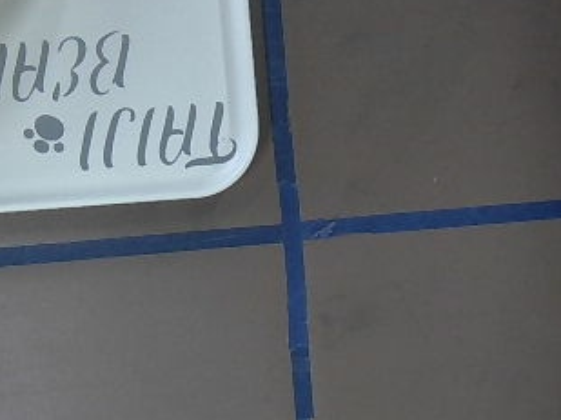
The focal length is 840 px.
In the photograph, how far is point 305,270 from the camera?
1.465 feet

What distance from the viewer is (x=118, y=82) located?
43.8 cm

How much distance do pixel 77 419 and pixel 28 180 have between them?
0.419 feet

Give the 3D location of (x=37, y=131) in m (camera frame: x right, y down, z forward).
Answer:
(-0.124, -0.039, 0.438)

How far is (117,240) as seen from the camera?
0.443 meters

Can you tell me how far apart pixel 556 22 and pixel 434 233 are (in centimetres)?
12.5

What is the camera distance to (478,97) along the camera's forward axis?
44.5cm

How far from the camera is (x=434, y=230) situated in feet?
1.468

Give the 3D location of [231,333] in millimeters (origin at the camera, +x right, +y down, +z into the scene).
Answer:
(-26, 66, 446)

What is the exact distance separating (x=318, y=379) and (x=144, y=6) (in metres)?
0.213

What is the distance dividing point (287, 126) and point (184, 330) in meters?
0.120

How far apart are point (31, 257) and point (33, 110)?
7.5 centimetres

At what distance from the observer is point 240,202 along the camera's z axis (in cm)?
44.4

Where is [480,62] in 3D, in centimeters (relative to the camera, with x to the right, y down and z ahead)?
(10.4, -7.6, 44.4)

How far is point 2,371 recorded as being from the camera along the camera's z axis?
0.442 m

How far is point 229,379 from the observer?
44.7cm

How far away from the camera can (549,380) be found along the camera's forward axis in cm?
45.3

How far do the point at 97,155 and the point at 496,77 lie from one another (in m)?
0.210
